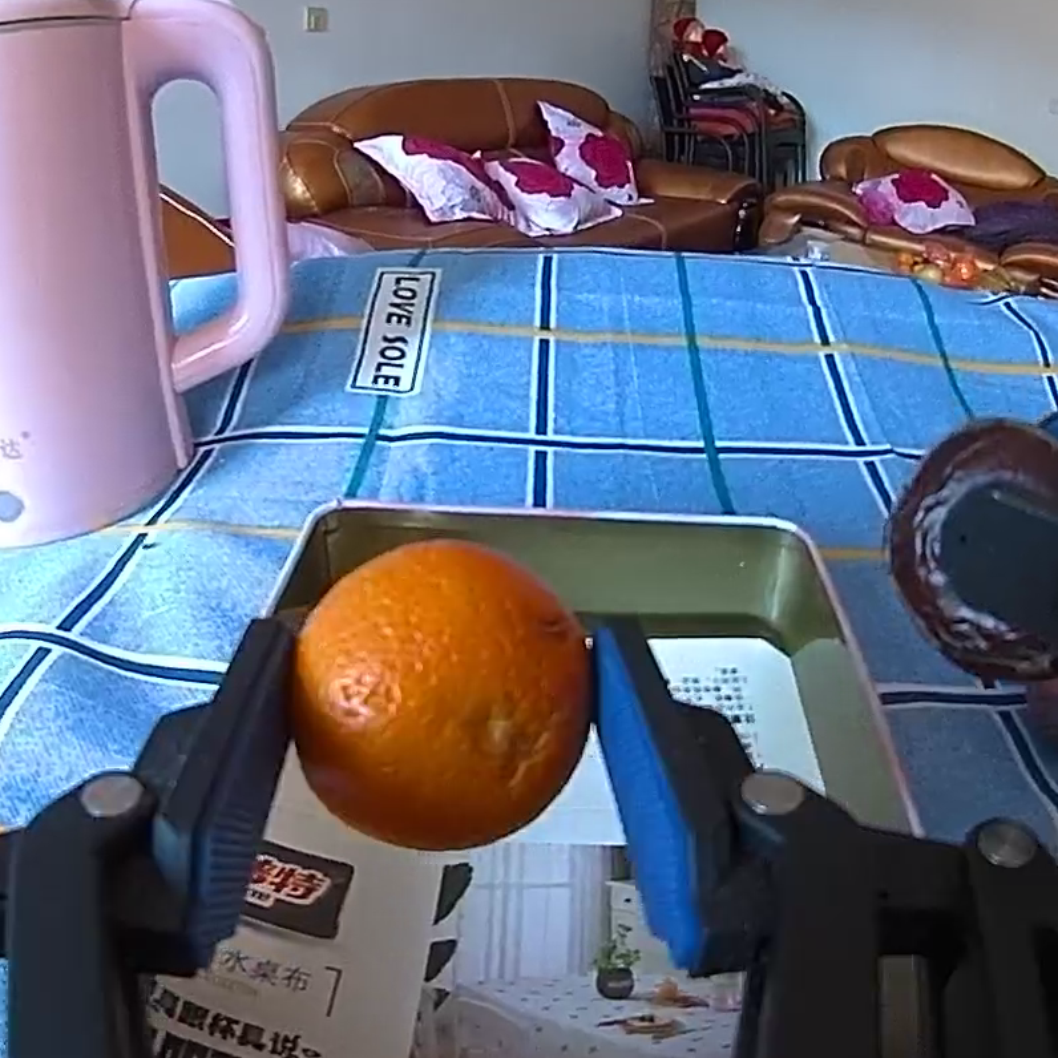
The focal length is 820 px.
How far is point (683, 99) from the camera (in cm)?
369.6
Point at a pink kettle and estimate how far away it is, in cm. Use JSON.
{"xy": [11, 229], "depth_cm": 26.4}
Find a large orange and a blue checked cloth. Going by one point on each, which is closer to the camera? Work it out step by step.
Large orange: at (439, 709), depth ≈ 9.9 cm
Blue checked cloth: at (586, 379), depth ≈ 39.5 cm
Depths: 9.9 < 39.5
Closer: large orange
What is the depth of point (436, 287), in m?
0.443
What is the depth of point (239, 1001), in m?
0.135
